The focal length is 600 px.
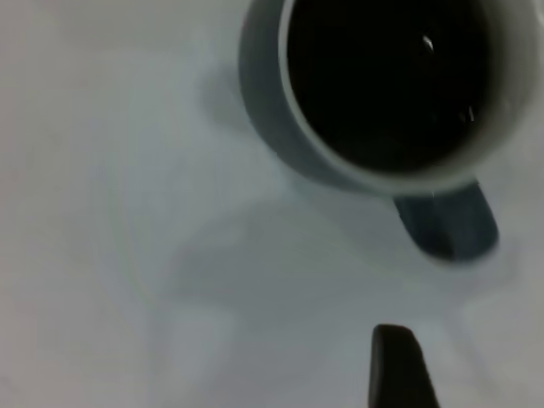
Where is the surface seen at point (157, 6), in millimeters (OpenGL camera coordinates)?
(-49, 85, -259)

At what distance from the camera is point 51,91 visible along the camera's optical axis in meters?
0.256

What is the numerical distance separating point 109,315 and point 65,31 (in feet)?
0.409

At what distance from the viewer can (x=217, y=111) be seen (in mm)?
268

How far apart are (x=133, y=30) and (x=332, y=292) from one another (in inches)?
5.85

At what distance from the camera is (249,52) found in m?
0.264

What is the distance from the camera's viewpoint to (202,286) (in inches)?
10.83

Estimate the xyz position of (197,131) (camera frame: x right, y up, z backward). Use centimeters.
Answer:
(-3.3, 3.3, -26.7)

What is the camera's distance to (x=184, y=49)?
0.263 meters

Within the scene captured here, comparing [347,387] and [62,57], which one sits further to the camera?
[347,387]

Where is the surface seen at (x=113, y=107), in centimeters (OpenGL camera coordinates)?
(-6.9, 4.2, -26.1)

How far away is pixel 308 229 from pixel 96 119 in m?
0.107

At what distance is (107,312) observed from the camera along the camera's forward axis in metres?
0.270

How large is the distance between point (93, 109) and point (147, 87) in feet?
0.082

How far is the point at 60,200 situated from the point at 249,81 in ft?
0.322

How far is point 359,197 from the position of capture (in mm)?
282

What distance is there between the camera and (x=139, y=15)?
25.8cm

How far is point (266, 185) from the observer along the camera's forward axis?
27.4cm

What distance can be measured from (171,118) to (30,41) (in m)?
0.065
